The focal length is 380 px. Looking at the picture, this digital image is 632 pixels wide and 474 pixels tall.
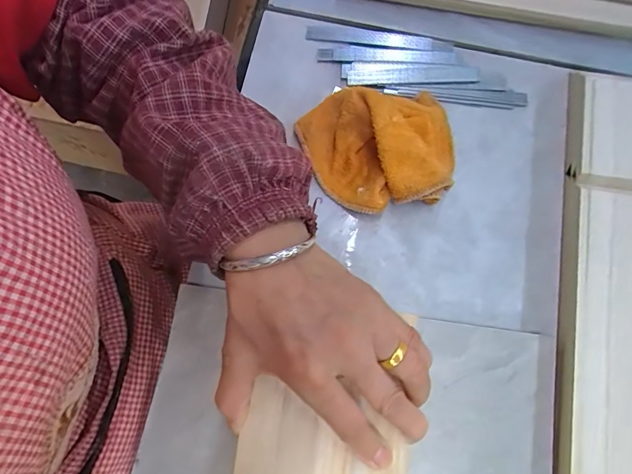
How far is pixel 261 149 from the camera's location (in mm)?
196

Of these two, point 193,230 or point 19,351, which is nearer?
point 19,351

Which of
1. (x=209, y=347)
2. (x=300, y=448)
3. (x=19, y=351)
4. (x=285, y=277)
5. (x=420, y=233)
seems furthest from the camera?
(x=420, y=233)

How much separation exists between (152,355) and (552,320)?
32.6 cm

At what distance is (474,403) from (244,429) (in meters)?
0.176

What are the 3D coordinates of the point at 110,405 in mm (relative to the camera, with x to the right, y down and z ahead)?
(-149, 122, 272)

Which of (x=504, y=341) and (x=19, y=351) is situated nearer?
(x=19, y=351)

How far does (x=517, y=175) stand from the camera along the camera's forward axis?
0.329 metres

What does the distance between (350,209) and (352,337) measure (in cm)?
14.6

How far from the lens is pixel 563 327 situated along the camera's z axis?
28.6cm

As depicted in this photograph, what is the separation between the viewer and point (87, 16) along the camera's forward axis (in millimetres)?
205

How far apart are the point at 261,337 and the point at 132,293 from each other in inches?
6.65

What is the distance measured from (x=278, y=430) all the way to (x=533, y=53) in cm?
39.8

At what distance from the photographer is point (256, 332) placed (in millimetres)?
197

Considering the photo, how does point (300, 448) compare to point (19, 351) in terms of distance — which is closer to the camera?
point (19, 351)

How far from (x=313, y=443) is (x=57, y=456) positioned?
148mm

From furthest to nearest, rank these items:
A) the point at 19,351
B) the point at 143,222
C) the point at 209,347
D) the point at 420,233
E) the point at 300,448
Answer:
the point at 143,222
the point at 420,233
the point at 209,347
the point at 300,448
the point at 19,351

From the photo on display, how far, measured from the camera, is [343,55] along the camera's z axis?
13.68 inches

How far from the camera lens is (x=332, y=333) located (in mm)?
189

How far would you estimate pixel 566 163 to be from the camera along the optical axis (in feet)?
1.045

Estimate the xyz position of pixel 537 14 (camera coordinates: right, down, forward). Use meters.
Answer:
(0.213, -0.214, 0.362)

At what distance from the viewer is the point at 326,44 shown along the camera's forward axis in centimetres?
34.9

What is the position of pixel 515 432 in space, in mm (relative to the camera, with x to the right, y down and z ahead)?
(150, 148, 283)
